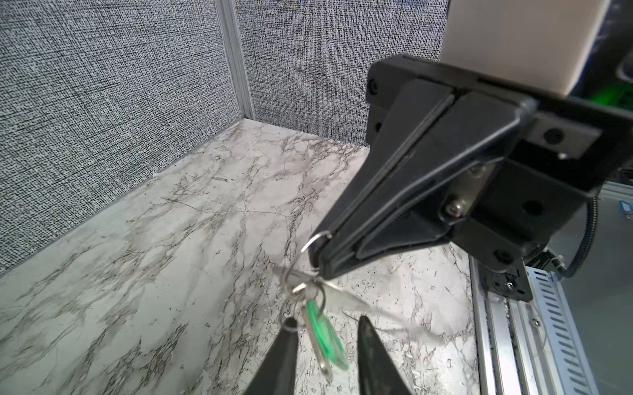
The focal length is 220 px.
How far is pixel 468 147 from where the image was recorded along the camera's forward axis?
7.3cm

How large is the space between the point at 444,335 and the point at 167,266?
1.456 feet

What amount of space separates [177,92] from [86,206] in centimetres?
32.3

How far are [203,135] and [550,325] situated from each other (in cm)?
86.4

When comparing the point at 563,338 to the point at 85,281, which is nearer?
the point at 563,338

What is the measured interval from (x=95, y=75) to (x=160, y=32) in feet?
0.56

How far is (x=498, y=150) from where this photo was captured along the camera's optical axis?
0.08 metres

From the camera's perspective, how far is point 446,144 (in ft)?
0.25

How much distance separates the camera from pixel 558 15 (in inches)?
2.95

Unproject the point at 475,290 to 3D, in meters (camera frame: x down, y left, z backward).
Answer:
(0.132, -0.244, -0.360)

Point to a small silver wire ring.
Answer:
[314,238]

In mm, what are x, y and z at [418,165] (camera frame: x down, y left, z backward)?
(-12, -31, -75)

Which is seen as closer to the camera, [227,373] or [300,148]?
[227,373]

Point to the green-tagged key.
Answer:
(325, 338)

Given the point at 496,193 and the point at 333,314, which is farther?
the point at 333,314

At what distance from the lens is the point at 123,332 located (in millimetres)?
301

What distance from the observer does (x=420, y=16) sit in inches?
19.57

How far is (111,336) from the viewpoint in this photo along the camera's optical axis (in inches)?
11.71

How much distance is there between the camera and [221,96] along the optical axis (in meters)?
0.71
